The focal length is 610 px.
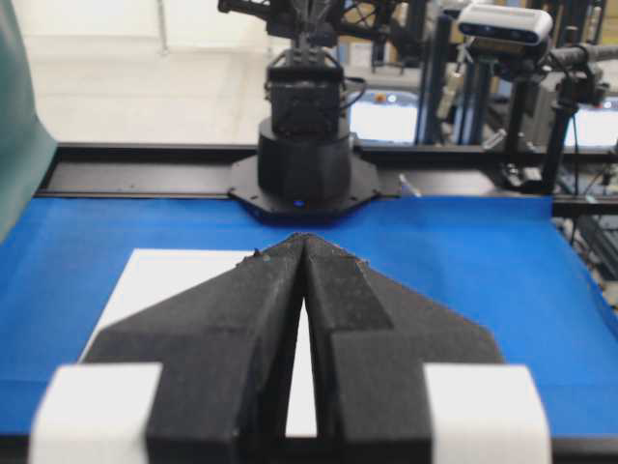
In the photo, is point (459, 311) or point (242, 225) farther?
point (242, 225)

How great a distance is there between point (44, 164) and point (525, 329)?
0.891 meters

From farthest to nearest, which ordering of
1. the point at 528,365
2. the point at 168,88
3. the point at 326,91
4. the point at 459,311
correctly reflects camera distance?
the point at 168,88, the point at 326,91, the point at 459,311, the point at 528,365

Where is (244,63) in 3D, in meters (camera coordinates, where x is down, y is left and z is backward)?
(-1.226, 0.395, -4.547)

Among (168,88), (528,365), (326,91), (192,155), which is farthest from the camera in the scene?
(168,88)

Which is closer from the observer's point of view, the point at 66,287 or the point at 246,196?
the point at 66,287

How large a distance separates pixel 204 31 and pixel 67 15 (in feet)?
3.083

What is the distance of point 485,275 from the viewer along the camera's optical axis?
125 millimetres

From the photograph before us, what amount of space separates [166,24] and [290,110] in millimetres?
3882

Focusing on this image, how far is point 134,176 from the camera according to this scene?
888 millimetres

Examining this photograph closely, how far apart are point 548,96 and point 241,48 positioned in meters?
2.292

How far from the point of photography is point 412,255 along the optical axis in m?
0.704

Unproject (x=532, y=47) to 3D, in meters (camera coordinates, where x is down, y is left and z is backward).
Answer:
(-0.173, -0.224, -0.586)

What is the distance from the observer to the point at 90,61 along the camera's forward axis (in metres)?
4.600

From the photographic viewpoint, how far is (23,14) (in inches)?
164.64

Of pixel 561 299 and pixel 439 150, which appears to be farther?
pixel 439 150

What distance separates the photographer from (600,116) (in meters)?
2.670

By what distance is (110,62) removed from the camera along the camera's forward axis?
180.79 inches

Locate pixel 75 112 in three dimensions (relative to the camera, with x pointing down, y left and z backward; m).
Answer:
(-0.706, 1.347, -3.716)

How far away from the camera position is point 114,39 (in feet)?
15.668

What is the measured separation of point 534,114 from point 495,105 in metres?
0.376

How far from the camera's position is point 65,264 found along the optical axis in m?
0.680

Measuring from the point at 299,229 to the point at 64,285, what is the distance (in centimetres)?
63.9
